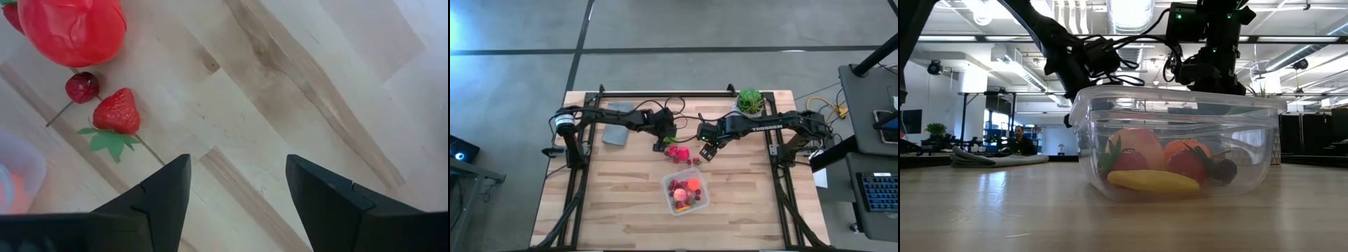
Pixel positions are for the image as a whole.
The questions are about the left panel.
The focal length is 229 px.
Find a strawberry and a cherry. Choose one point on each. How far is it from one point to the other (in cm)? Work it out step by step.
Strawberry: pixel (115, 111), depth ≈ 15.3 cm
Cherry: pixel (82, 87), depth ≈ 15.9 cm
Difference across the image ≈ 3.1 cm
Depth difference = 15.9 - 15.3 = 0.6 cm
Total distance = √(difference across the image² + depth difference²) = √(3.1² + 0.6²) = 3.2 cm
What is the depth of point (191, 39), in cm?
17.3
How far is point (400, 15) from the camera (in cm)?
17.4
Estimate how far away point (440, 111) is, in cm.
18.6
